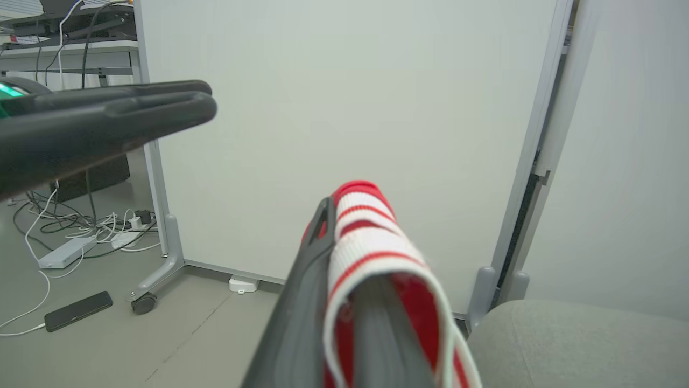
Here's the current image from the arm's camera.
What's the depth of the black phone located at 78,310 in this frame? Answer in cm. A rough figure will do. 76 centimetres
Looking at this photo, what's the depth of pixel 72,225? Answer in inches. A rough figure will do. 49 inches
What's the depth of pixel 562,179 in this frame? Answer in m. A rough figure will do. 0.56 metres
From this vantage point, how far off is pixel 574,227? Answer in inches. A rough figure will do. 23 inches
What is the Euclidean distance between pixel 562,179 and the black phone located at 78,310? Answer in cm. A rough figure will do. 136 centimetres
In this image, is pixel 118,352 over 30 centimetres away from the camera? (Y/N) Y
